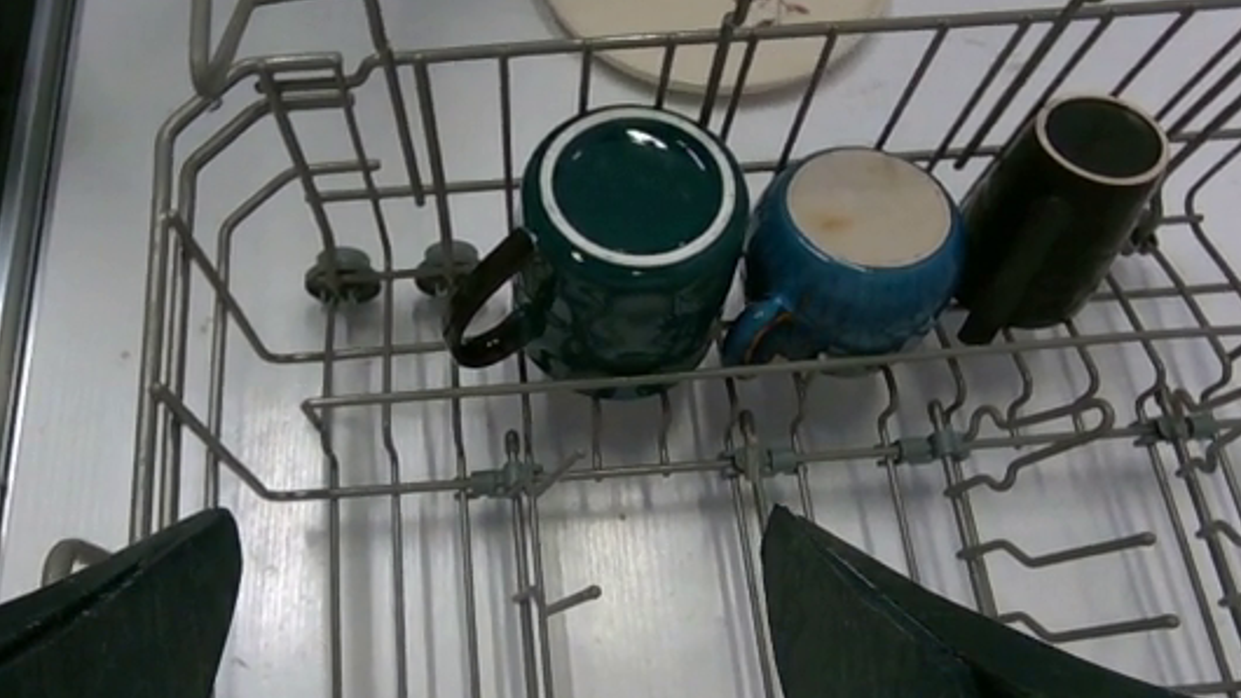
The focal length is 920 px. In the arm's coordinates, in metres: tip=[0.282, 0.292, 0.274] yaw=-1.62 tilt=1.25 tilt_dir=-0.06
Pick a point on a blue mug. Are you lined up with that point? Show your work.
Blue mug: at (851, 240)
Spot straight below the gripper: (506, 686)
Gap right in the image ≈ 0.130 m
Gap up in the image ≈ 0.154 m
Image right, in the arm's axes = (cos(yaw), sin(yaw)) = (cos(-1.62), sin(-1.62)) = (-0.049, -0.999)
Image up, in the arm's axes = (-sin(yaw), cos(yaw)) = (0.999, -0.049)
Move = gap right × image right + gap up × image up = 0.130 × (-0.049, -0.999) + 0.154 × (0.999, -0.049) = (0.147, -0.137) m
Target = tip + move = (0.282, 0.292) + (0.147, -0.137) = (0.429, 0.155) m
Length of the move = √(0.147² + (-0.137)²) = 0.201 m
Lined up (within 0.02 m)? 0.201 ≥ 0.02, so no
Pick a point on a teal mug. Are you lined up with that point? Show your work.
Teal mug: at (633, 214)
Spot straight below the gripper: (506, 686)
Gap right in the image ≈ 0.044 m
Gap up in the image ≈ 0.149 m
Image right, in the arm's axes = (cos(yaw), sin(yaw)) = (cos(-1.62), sin(-1.62)) = (-0.049, -0.999)
Image up, in the arm's axes = (-sin(yaw), cos(yaw)) = (0.999, -0.049)
Move = gap right × image right + gap up × image up = 0.044 × (-0.049, -0.999) + 0.149 × (0.999, -0.049) = (0.147, -0.051) m
Target = tip + move = (0.282, 0.292) + (0.147, -0.051) = (0.429, 0.241) m
Length of the move = √(0.147² + (-0.051)²) = 0.156 m
Lined up (within 0.02 m)? 0.156 ≥ 0.02, so no
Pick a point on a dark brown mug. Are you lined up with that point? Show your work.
Dark brown mug: at (1071, 190)
Spot straight below the gripper: (506, 686)
Gap right in the image ≈ 0.212 m
Gap up in the image ≈ 0.170 m
Image right, in the arm's axes = (cos(yaw), sin(yaw)) = (cos(-1.62), sin(-1.62)) = (-0.049, -0.999)
Image up, in the arm's axes = (-sin(yaw), cos(yaw)) = (0.999, -0.049)
Move = gap right × image right + gap up × image up = 0.212 × (-0.049, -0.999) + 0.170 × (0.999, -0.049) = (0.159, -0.220) m
Target = tip + move = (0.282, 0.292) + (0.159, -0.220) = (0.441, 0.072) m
Length of the move = √(0.159² + (-0.220)²) = 0.271 m
Lined up (within 0.02 m)? 0.271 ≥ 0.02, so no
